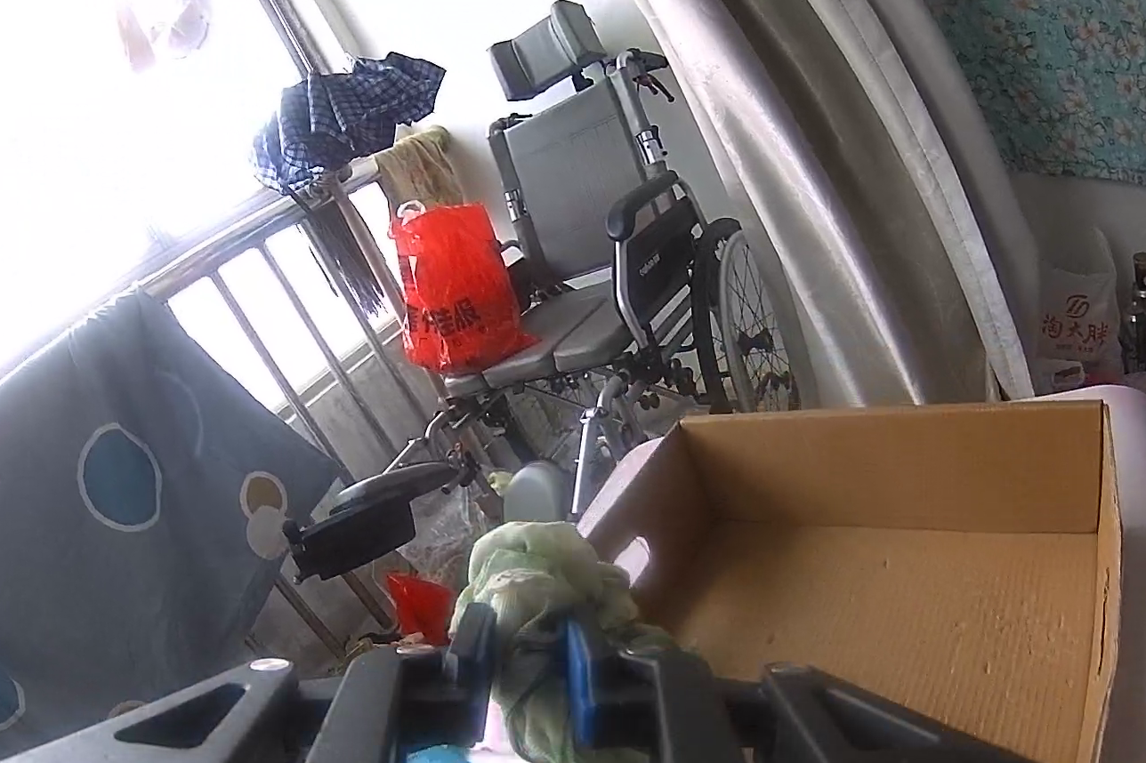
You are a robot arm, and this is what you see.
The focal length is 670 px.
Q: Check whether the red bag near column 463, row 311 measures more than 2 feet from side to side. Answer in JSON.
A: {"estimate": false}
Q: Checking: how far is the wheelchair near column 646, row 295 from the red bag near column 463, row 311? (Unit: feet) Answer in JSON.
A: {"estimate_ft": 1.3}
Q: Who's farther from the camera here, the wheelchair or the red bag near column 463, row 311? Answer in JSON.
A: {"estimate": "red bag"}
